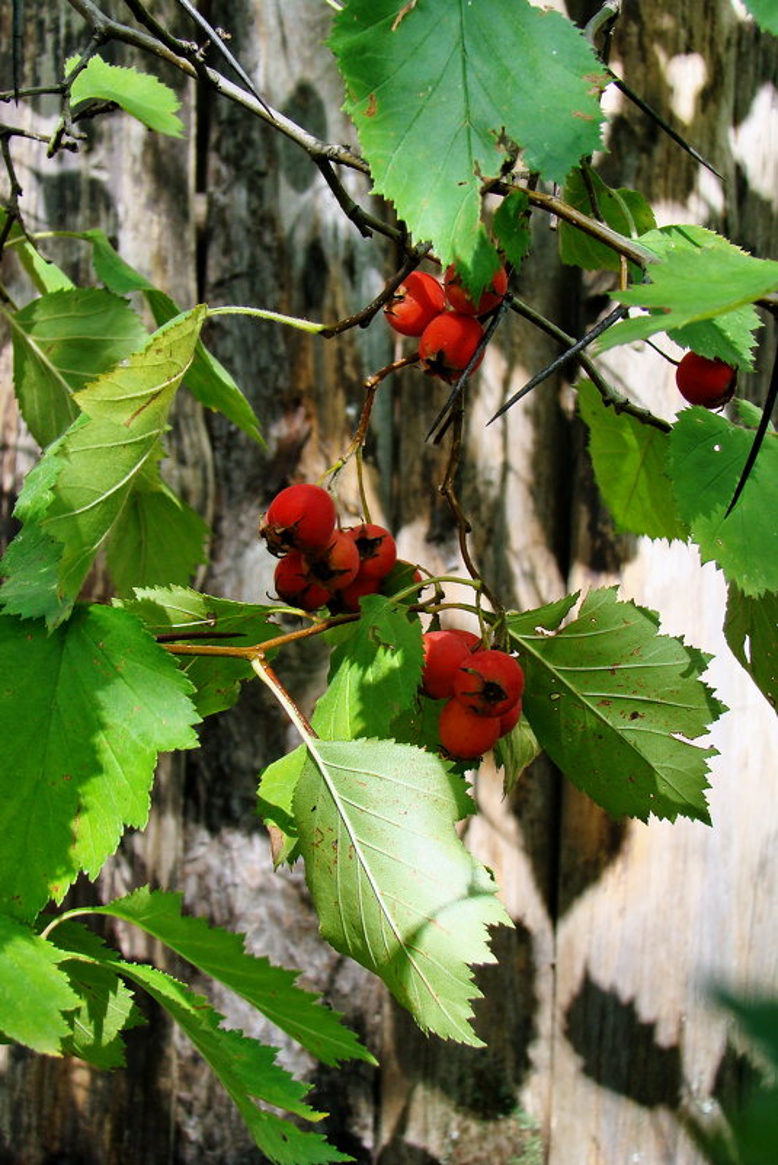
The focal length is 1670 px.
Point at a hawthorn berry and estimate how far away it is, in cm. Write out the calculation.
Pixel: (298, 519)
Endpoints: (265, 540), (332, 501)
Apparent size = √((332 − 265)² + (540 − 501)²) = 78 px
True size ≈ 1.6 cm
Distance from the camera = focal length × true size / apparent size = 1670 × 1.6 / 78 = 34.3 cm
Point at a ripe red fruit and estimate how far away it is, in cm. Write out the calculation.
Pixel: (489, 682)
Endpoints: (454, 688), (522, 678)
Apparent size = √((522 − 454)² + (688 − 678)²) = 69 px
True size ≈ 1.4 cm
Distance from the camera = focal length × true size / apparent size = 1670 × 1.4 / 69 = 33.9 cm
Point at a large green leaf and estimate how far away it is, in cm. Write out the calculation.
Pixel: (396, 874)
Endpoints: (343, 743), (468, 1043)
Apparent size = √((468 − 343)² + (1043 − 743)²) = 325 px
True size ≈ 6.4 cm
Distance from the camera = focal length × true size / apparent size = 1670 × 6.4 / 325 = 32.9 cm
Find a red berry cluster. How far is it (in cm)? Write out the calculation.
Pixel: (323, 551)
Endpoints: (268, 509), (375, 591)
Apparent size = √((375 − 268)² + (591 − 509)²) = 135 px
True size ≈ 2.8 cm
Distance from the camera = focal length × true size / apparent size = 1670 × 2.8 / 135 = 34.6 cm
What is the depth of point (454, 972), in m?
0.319
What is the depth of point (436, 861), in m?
0.326
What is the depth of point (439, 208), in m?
0.311
